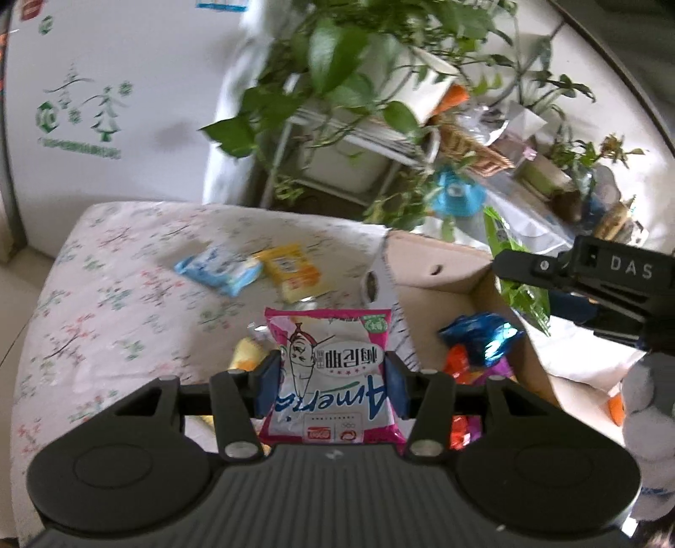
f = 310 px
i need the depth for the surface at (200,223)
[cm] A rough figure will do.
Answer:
40 centimetres
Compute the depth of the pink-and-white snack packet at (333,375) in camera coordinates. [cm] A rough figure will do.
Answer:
13 centimetres
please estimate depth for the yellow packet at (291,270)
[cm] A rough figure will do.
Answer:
37 centimetres
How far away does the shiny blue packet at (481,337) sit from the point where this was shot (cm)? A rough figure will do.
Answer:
34 centimetres
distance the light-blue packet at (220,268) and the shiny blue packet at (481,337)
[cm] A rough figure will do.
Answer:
30 centimetres
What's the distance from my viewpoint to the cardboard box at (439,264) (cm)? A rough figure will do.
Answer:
40 centimetres
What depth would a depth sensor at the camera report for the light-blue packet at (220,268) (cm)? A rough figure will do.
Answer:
32 centimetres
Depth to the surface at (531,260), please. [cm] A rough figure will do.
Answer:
14 centimetres
